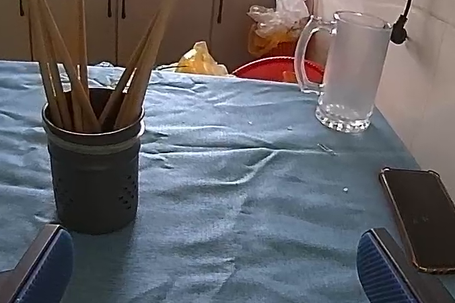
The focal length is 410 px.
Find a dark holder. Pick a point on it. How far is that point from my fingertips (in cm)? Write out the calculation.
Where the fingertips would meet: at (217, 231), depth ≈ 12.9 cm
Dark holder: at (92, 167), depth ≈ 30.0 cm
Ahead = object depth - fingertip depth = 30.0 - 12.9 = 17.1 cm
Right of the fingertips ≈ -9.3 cm
Down from the fingertips ≈ 0.1 cm
Total distance = √(ahead² + right² + down²) = √(17.1² + (-9.3)² + 0.1²) = 19.5 cm
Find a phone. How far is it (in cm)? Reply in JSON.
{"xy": [436, 240], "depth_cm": 34.7}
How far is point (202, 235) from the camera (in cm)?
35.0
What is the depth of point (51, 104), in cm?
31.4
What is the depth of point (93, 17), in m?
1.538
